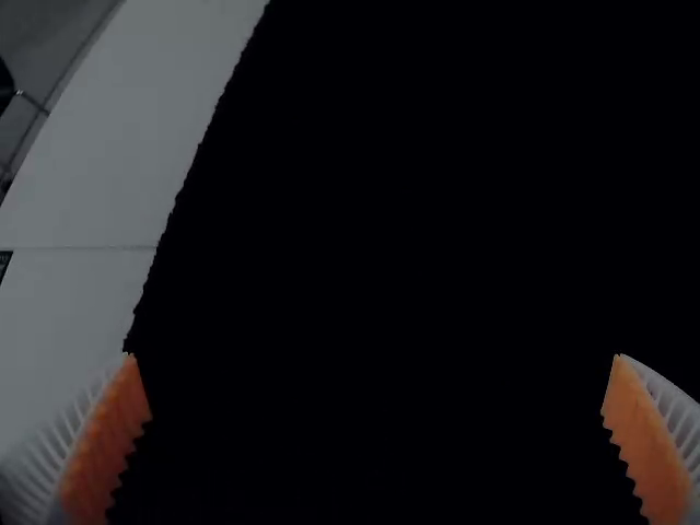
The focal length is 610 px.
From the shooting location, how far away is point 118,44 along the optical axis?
0.488m

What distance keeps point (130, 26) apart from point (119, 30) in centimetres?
1.4

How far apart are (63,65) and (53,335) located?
210.6cm

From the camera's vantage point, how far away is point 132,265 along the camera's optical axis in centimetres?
33.9

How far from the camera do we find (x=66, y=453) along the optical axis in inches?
3.44

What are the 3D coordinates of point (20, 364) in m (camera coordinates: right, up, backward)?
(-0.229, -0.058, -0.312)

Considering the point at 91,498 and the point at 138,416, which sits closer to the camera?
the point at 91,498

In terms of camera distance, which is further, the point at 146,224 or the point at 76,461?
the point at 146,224

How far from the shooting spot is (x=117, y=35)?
1.638 ft

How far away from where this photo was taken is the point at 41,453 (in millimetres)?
85

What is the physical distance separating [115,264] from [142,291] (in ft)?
0.166

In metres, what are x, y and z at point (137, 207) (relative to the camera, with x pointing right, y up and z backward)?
(-0.160, 0.043, -0.363)

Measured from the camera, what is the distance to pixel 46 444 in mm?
88

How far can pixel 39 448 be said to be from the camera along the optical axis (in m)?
0.086

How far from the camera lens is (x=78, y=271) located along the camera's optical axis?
0.345m

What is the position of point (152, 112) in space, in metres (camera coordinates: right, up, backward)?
(-0.174, 0.122, -0.412)

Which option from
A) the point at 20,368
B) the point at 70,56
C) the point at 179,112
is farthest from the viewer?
the point at 70,56

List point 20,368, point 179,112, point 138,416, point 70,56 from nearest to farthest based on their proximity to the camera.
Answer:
point 138,416, point 20,368, point 179,112, point 70,56

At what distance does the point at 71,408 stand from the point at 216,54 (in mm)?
402

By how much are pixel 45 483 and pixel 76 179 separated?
37.1 centimetres

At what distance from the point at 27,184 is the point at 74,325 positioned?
0.166m

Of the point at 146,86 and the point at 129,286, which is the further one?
the point at 146,86

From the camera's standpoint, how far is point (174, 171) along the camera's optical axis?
373 mm
